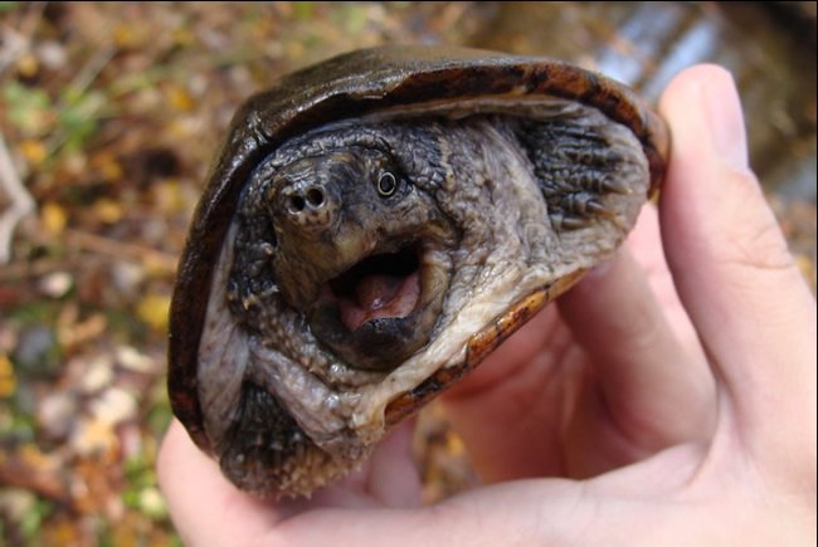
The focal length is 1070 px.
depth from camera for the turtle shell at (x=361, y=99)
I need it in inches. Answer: 5.7 in
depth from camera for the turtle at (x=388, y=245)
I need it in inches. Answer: 6.0 in
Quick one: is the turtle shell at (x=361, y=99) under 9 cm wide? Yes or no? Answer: yes
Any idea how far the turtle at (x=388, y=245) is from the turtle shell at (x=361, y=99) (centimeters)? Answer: 2.1 cm
